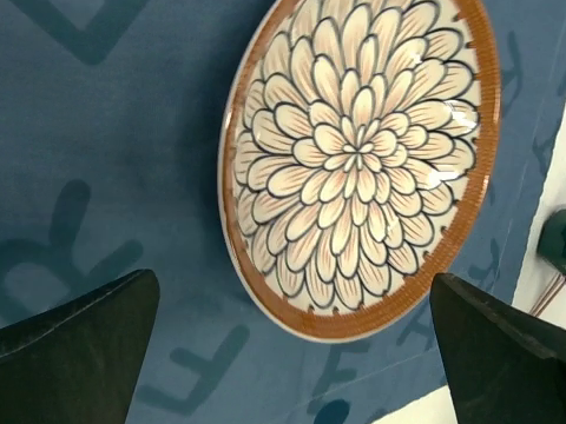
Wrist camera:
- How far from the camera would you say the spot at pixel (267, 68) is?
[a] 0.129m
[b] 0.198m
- b
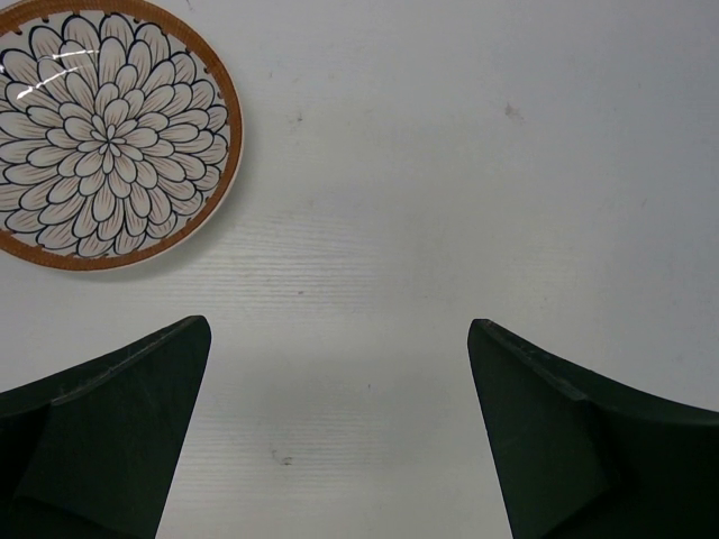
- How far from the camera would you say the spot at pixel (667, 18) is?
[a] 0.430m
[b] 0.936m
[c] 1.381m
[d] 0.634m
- a
